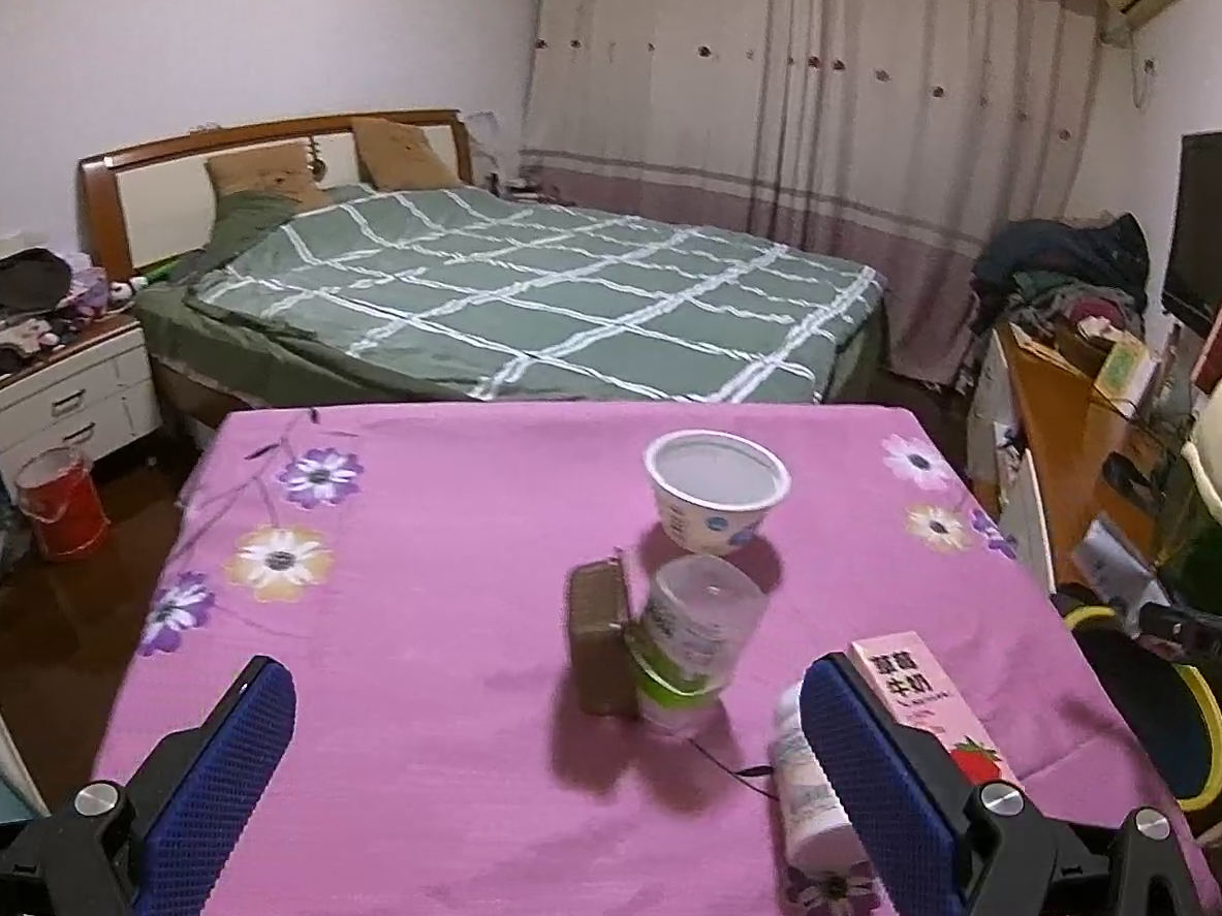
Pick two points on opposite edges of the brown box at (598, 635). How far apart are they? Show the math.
Physical size ≈ 7.4 cm
Endpoints: (595, 561), (603, 716)
Apparent size = √((603 - 595)² + (716 - 561)²) = 155 px
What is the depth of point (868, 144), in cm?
235.2
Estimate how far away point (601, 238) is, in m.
2.10
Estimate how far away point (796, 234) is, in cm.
274.7
